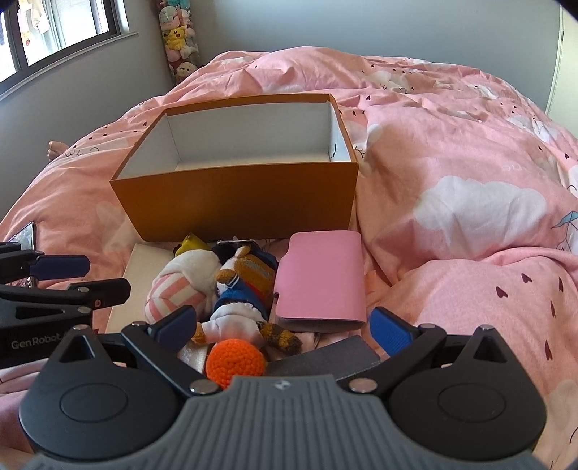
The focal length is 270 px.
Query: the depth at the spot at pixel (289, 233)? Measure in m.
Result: approximately 0.348m
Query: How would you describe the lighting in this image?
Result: The scene is evenly lit with soft light, and a window is visible at the upper left.
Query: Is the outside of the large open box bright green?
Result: No, it is brown.
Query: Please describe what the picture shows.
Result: A black gripper is positioned over a bed with pink patterned bedding, on which lie an open empty box, several soft toys and some flat objects.
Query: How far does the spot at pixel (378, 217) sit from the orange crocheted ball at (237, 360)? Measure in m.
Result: approximately 0.250m
